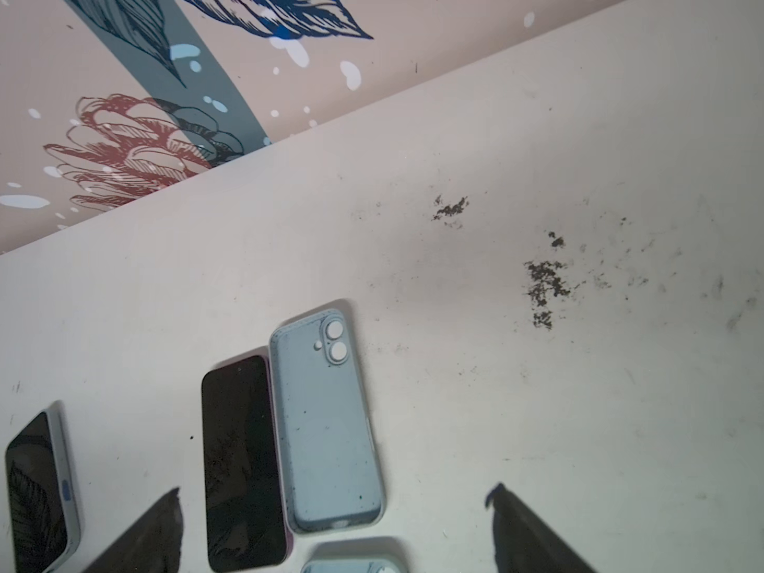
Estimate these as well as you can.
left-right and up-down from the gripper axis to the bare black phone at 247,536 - left: 6.8 cm, then down: 17.1 cm
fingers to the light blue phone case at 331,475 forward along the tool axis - 11.8 cm
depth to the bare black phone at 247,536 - 26.3 cm
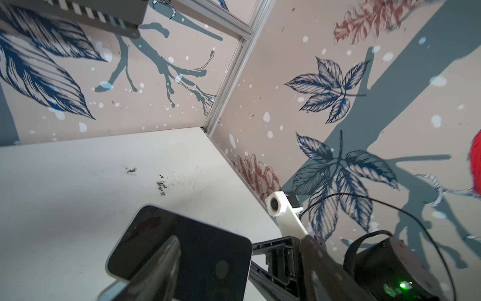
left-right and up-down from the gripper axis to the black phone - left: 2.6 cm, then down: 9.5 cm
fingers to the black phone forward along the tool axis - 5.7 cm
